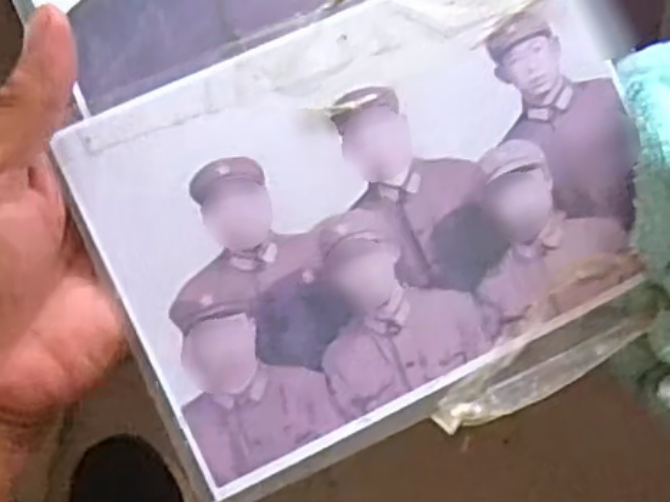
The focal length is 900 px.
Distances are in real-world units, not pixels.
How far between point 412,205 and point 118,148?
112mm

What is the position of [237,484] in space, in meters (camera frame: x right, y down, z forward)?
(-0.036, 0.086, 0.339)

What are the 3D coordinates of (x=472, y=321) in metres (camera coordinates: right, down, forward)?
(0.054, 0.027, 0.350)

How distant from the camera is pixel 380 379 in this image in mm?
343

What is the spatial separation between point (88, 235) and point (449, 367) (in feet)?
0.474

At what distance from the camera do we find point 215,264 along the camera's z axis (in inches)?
13.26

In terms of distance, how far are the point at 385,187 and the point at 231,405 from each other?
100 millimetres

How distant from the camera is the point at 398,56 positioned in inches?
13.60

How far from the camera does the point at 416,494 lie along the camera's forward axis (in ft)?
2.840

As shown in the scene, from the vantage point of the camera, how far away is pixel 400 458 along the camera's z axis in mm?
880

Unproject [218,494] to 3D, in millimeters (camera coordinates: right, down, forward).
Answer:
(-43, 90, 338)

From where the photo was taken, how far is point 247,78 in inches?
13.37

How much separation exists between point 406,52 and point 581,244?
10.2 centimetres

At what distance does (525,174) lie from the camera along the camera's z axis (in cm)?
34.8

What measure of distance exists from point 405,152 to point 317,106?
3.8 cm

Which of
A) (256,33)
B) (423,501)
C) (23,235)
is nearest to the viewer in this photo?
(23,235)

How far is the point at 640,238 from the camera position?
1.133 ft

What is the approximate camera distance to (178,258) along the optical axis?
1.099 feet

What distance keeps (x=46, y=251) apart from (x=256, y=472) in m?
0.111

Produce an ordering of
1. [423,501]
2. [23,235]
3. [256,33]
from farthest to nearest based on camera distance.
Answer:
[423,501]
[256,33]
[23,235]

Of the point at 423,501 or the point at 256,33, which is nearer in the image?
the point at 256,33

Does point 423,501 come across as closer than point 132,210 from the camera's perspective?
No
